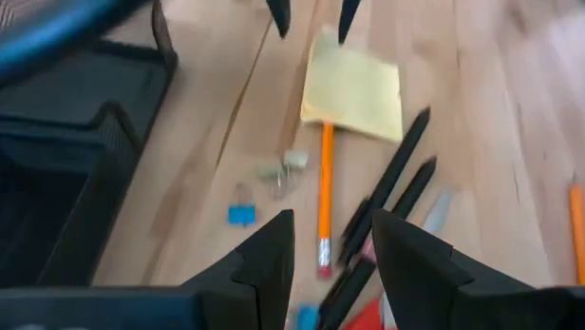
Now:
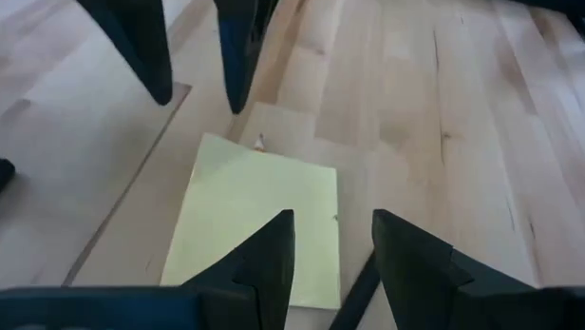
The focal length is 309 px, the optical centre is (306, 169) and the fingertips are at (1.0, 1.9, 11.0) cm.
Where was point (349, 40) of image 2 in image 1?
out of view
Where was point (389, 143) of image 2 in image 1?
[419, 54]
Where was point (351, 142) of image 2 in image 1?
[392, 51]
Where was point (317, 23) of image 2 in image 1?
out of view
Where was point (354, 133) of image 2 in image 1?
[393, 45]
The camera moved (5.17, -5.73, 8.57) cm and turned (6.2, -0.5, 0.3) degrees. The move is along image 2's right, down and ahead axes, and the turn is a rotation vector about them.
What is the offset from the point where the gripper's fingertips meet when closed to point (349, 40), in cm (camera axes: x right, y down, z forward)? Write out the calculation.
Same point in image 1: out of view, so can't triangulate
Depth ≈ 27.2 cm
Right of the camera = (x − centre x) × depth ÷ focal length = (349 − 306) × 27.2 ÷ 309 = 3.8 cm
Down from the camera = (y − centre y) × depth ÷ focal length = (40 − 169) × 27.2 ÷ 309 = -11.4 cm
Offset = (right, down, depth) − fingertips = (3.8, -11.4, 27.2) − (1.0, 1.9, 11.0) = (2.8, -13.3, 16.2) cm
Between the fingers? no
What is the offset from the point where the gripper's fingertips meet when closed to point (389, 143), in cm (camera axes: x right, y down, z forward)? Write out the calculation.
Same point in image 1: (419, 54)
Lens distortion: small
Without the rotation = (419, 54) rotated by (-6.2, 0.5, -0.3) degrees = (418, 90)
Shift in y = 90 − 143 = -53 px
Pixels from centre = 90 − 169 = -79 px
Depth = (focal length × move down − pixels from centre × move ahead) ÷ shift = (309 × (-5.73) − (-79) × 8.57) ÷ (-53) = (-1770.57 − (-677.03)) ÷ (-53) = -1093.54 ÷ (-53) = 20.6 cm
Right of the camera = (x − centre x) × depth ÷ focal length = (389 − 306) × 20.6 ÷ 309 = 5.5 cm
Down from the camera = (y − centre y) × depth ÷ focal length = (143 − 169) × 20.6 ÷ 309 = -1.7 cm
Offset = (right, down, depth) − fingertips = (5.5, -1.7, 20.6) − (1.0, 1.9, 11.0) = (4.5, -3.6, 9.6) cm
Between the fingers? no
